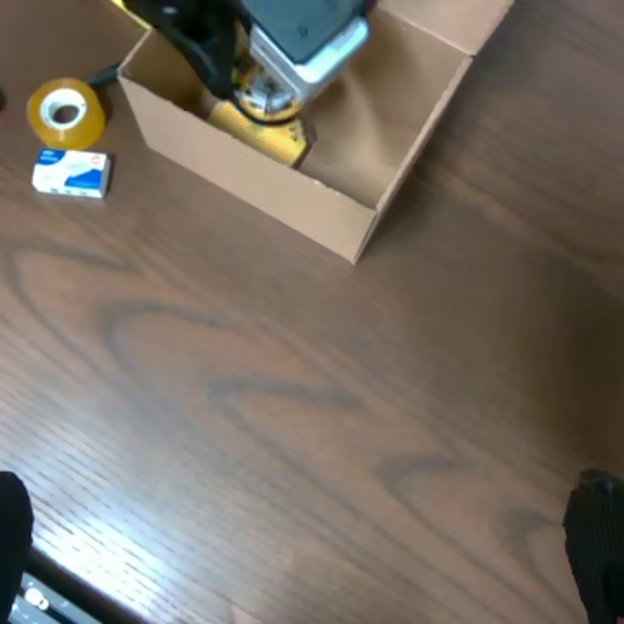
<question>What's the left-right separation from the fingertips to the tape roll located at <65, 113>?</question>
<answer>Roughly 18.2 cm left for the tape roll located at <65, 113>.</answer>
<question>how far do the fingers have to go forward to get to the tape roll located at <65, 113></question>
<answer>About 39.7 cm, forward only.</answer>
